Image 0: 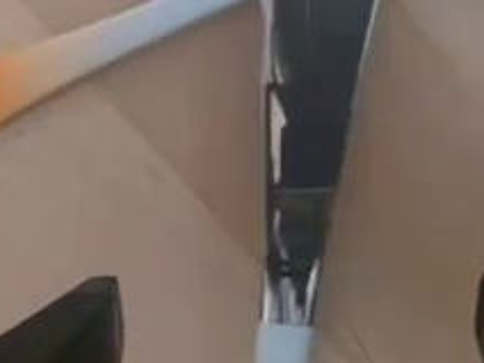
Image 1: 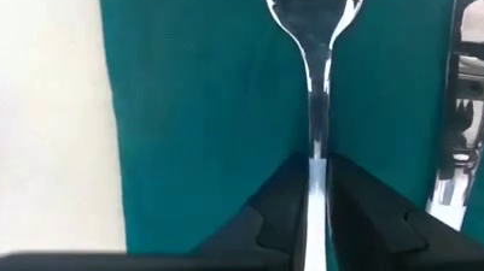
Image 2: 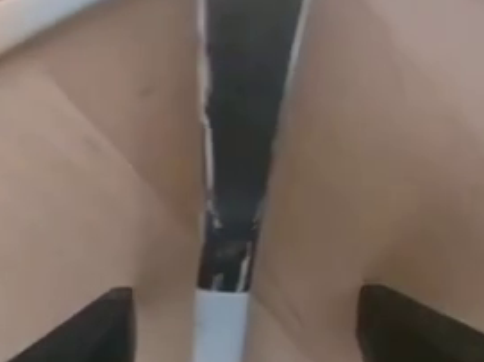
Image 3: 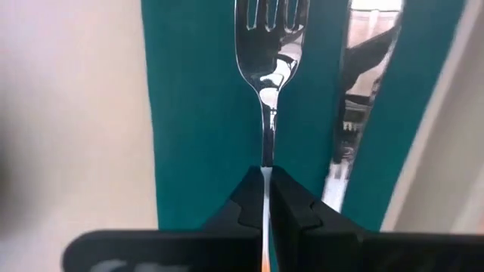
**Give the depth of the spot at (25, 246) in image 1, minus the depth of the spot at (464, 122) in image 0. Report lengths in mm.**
25

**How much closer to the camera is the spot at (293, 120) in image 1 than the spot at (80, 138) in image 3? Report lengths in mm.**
31

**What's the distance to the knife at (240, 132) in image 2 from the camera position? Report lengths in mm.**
90

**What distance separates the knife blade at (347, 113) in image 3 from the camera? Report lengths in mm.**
104

